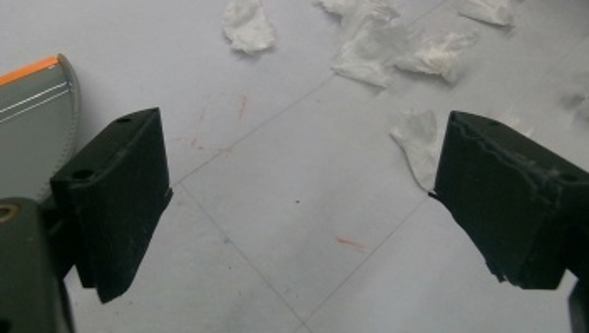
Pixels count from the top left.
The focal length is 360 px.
**What's the camera's distance to the spot at pixel <126, 312> (cm)? A rough figure will do.**
15

**What's the camera's distance to the spot at pixel <440, 10> (cm)? A rough figure will do.**
28

**What's the camera's distance to the spot at pixel <236, 210> (cm)? A rough figure will do.**
18

**What's the camera's distance to the spot at pixel <206, 101> (cm)? A rough figure will do.**
22

**What's the camera's distance to the spot at pixel <370, 54> (cm)? A rough figure will do.**
24

